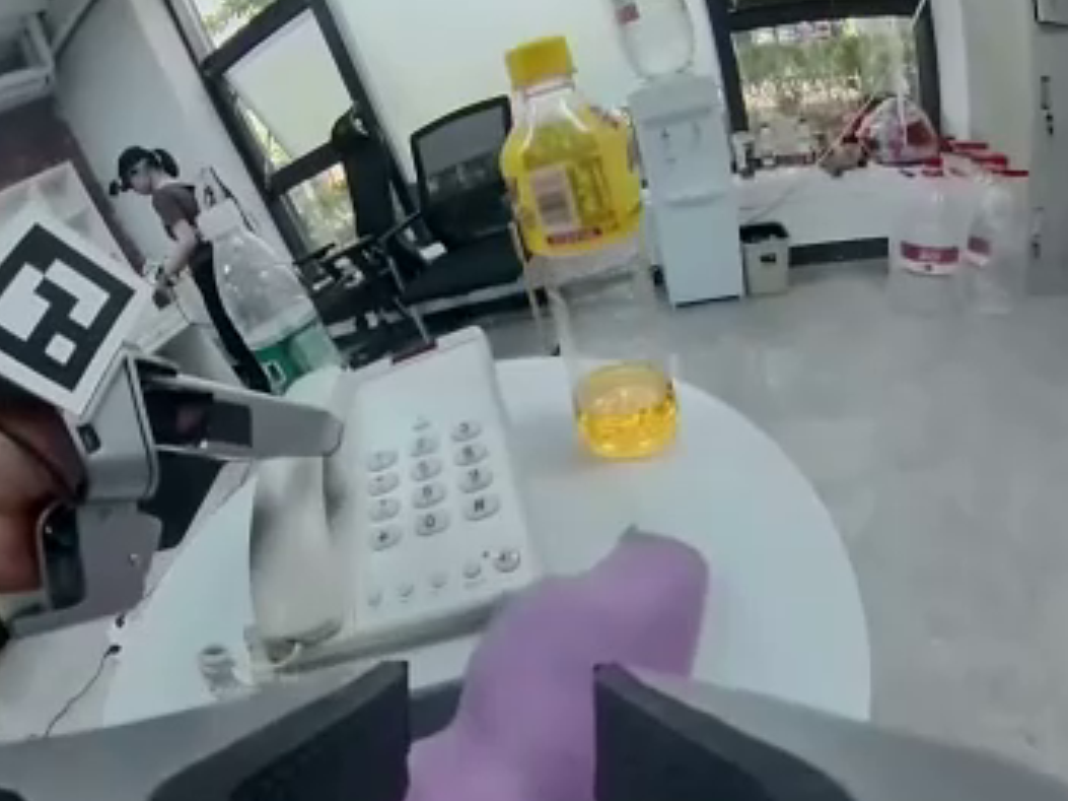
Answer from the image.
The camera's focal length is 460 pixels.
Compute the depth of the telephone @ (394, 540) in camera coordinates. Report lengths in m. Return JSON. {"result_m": 0.249}
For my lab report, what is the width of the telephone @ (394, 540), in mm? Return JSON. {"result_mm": 160}
